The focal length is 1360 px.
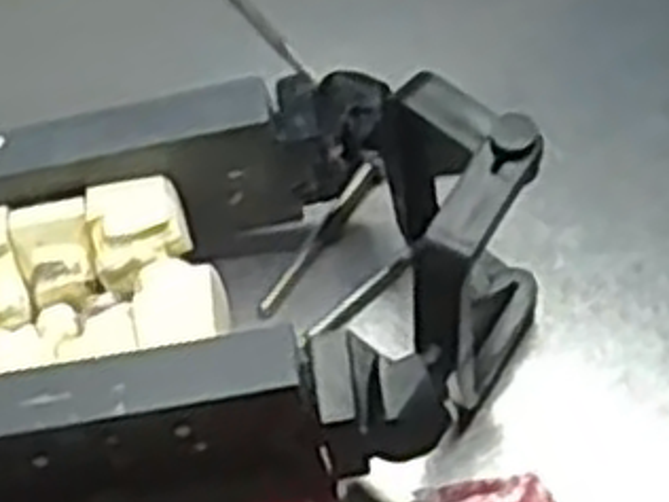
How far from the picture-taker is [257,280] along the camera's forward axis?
0.706ft

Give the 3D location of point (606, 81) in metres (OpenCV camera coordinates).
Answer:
(0.047, -0.029, 0.237)

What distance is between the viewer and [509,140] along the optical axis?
172mm

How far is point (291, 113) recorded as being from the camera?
196 mm

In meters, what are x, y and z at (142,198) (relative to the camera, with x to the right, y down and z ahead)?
(-0.027, -0.008, 0.195)

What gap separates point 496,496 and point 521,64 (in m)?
0.083

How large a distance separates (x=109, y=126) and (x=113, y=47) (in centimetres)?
6.1

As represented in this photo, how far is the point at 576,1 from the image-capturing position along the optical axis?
251 millimetres

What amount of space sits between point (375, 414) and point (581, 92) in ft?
0.287

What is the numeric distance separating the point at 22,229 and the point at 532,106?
88 mm

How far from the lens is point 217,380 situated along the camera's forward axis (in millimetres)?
168

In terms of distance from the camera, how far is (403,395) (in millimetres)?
171

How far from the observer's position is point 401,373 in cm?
17.2

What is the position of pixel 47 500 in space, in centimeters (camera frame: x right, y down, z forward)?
(-3.8, 3.3, 18.3)

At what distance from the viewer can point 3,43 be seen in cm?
25.4

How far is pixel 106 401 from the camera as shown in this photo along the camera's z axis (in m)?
0.169
